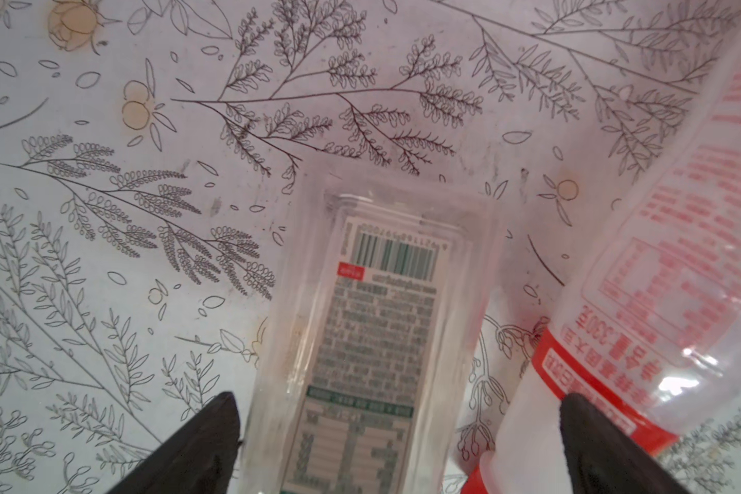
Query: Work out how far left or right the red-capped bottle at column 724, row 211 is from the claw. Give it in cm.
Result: Approximately 8.6 centimeters right.
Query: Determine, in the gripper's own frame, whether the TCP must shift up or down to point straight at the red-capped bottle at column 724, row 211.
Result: It's up.
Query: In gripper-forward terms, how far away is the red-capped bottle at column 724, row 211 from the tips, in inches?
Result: I'd say 0.8 inches.
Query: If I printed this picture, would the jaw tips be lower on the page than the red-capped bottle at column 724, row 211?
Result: Yes.
